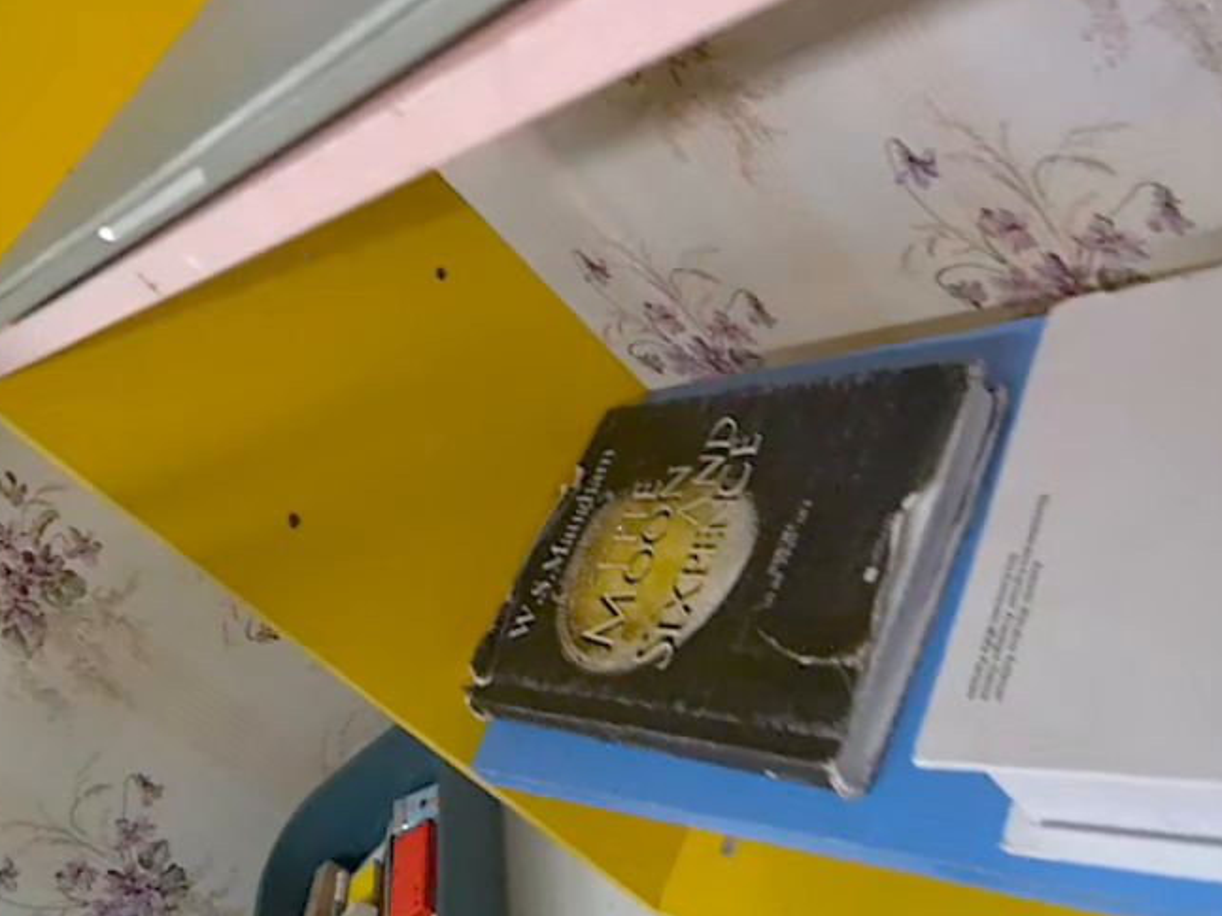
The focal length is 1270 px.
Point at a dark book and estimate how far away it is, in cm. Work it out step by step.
Pixel: (728, 588)
Endpoints: (689, 753), (771, 384)
Apparent span = √((771 - 689)² + (753 - 384)²) = 378 px
True span ≈ 14.9 cm
Depth = focal length × true span / apparent span = 1270 × 14.9 / 378 = 50.1 cm
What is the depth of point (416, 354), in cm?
57.0
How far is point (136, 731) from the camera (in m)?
0.84
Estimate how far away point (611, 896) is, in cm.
66.1
